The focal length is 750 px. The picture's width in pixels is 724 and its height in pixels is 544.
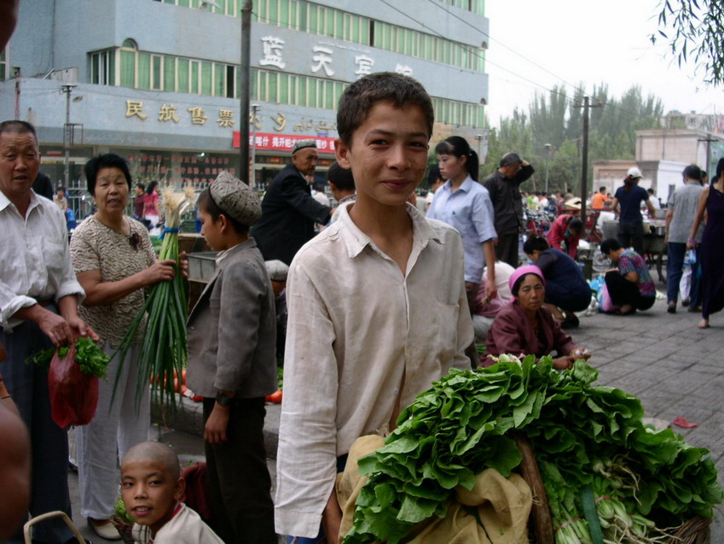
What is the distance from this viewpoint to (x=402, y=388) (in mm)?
2059

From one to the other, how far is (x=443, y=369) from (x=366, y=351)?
0.91 feet

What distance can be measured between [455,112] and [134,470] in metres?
58.2

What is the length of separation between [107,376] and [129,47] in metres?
39.1

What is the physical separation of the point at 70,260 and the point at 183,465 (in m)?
1.70

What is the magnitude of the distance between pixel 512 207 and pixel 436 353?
721 centimetres

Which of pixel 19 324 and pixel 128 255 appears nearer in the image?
pixel 19 324

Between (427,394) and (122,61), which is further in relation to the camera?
(122,61)

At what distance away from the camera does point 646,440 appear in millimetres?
1759

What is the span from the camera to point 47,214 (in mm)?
3838

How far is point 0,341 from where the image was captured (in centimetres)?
359

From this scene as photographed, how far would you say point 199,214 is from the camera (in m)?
3.83

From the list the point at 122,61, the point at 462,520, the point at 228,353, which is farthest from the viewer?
the point at 122,61

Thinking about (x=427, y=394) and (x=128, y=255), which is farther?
(x=128, y=255)

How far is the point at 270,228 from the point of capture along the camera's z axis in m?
6.76

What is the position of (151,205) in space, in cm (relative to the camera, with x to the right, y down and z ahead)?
(-652, -206, 2316)

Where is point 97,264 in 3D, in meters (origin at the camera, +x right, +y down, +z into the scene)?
(-1.50, -0.04, 4.23)

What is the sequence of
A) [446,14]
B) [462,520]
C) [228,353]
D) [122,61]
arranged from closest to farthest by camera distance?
[462,520]
[228,353]
[122,61]
[446,14]

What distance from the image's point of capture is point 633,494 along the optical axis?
175 centimetres

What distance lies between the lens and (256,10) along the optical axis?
45906 mm

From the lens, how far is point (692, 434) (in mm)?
5113

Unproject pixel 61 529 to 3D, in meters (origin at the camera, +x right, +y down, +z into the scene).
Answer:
(-1.52, 1.30, 3.78)

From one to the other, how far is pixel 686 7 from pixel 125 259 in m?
4.11
